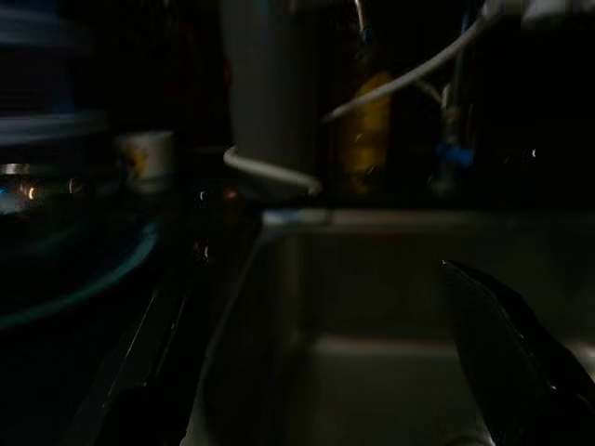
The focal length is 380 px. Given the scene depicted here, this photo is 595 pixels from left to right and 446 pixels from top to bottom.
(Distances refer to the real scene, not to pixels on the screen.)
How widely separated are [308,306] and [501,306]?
427 millimetres

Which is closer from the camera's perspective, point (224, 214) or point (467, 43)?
point (467, 43)

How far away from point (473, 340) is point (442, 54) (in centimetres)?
37.3

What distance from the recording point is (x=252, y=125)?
0.463 meters

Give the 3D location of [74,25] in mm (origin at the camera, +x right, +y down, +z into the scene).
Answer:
(-256, -222, 437)

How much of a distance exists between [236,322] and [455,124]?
36.3 centimetres

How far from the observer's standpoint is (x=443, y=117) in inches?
19.31

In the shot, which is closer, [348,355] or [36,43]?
[36,43]

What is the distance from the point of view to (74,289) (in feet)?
0.842

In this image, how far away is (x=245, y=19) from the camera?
1.374 ft

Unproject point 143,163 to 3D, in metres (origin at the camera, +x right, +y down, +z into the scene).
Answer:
(-0.211, -0.073, 0.524)

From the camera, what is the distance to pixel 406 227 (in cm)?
47.6

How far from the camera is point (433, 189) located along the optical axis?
0.514 meters

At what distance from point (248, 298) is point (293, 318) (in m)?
0.128

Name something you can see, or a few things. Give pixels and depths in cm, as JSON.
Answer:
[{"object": "basin", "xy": [390, 353], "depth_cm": 50.7}]

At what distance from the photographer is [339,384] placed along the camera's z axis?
1.534 feet

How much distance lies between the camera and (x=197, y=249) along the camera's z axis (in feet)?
1.170
